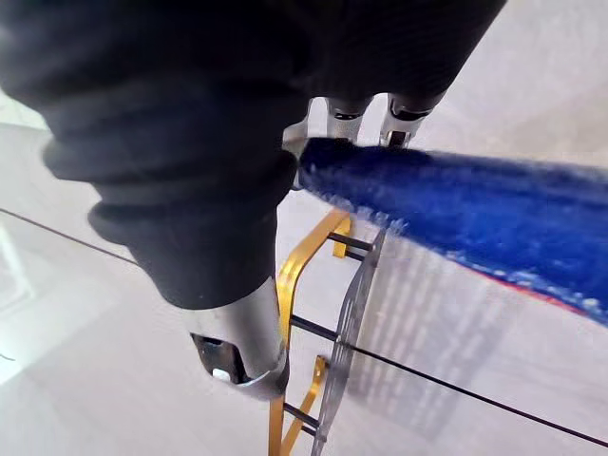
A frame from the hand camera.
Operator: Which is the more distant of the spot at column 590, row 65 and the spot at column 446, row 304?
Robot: The spot at column 446, row 304.
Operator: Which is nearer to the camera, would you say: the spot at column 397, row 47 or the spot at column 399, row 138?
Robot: The spot at column 397, row 47.
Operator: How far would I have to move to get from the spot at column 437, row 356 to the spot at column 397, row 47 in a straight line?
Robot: 35.0cm.
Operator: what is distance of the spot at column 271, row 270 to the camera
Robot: 7.4cm.
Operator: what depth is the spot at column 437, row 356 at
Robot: 33.0cm.
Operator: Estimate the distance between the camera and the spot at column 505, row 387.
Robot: 31.0cm.
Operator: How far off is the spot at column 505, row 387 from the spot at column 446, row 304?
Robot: 12.0cm.
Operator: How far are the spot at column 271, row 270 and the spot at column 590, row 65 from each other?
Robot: 24.6cm.
